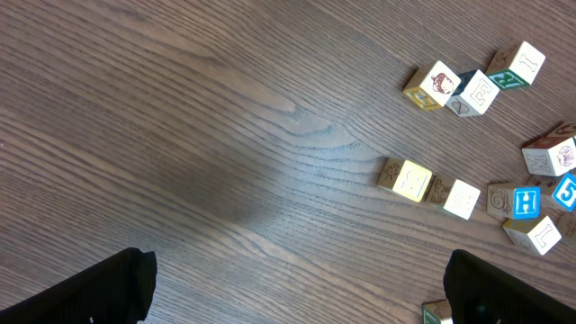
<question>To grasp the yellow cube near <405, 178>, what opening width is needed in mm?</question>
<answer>Maybe 40 millimeters.</answer>
